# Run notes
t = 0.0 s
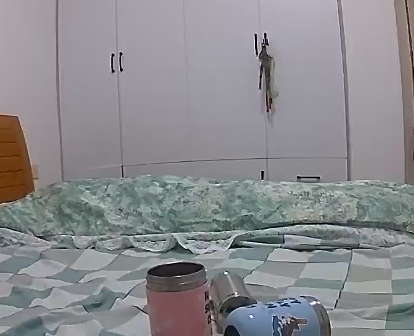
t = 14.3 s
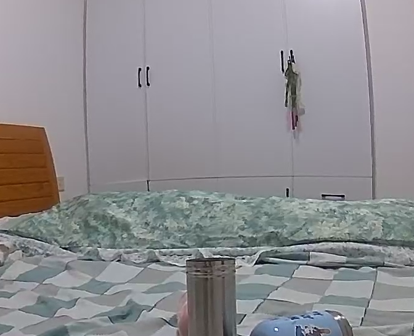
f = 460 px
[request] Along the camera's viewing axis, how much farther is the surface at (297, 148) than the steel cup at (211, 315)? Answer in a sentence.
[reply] From the viewpoint, the surface at (297, 148) is farther than the steel cup at (211, 315) by approximately 1.90 m.
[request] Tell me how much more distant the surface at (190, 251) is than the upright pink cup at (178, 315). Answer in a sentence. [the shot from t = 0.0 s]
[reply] Along the optical axis, the surface at (190, 251) is offset behind the upright pink cup at (178, 315) by 0.65 m.
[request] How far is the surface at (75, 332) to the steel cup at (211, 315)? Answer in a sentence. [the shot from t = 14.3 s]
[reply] In the real scene, the surface at (75, 332) and the steel cup at (211, 315) are separated by 0.28 m, point to point.
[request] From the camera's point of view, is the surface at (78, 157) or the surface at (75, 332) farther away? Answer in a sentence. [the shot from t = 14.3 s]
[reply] Of the surface at (75, 332) and the surface at (78, 157), the camera is farther from the surface at (78, 157).
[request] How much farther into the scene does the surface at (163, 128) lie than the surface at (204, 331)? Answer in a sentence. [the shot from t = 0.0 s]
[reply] The surface at (163, 128) is more remote from the camera than the surface at (204, 331) by 2.07 m.
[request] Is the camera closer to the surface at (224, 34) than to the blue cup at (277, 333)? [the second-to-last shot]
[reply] Nope
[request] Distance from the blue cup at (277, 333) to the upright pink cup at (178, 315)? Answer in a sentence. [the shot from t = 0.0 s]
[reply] The upright pink cup at (178, 315) and the blue cup at (277, 333) are 0.13 m apart.
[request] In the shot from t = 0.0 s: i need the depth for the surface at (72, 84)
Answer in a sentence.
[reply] From where the picture was taken, the surface at (72, 84) is about 2.82 m away.
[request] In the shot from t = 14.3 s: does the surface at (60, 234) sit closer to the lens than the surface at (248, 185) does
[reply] Yep
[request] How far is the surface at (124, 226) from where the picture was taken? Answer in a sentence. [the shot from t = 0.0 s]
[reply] From where the picture was taken, the surface at (124, 226) is about 1.40 m away.
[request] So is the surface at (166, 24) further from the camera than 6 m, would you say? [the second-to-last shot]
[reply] Nope
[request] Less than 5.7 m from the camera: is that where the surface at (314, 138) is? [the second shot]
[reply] Yep
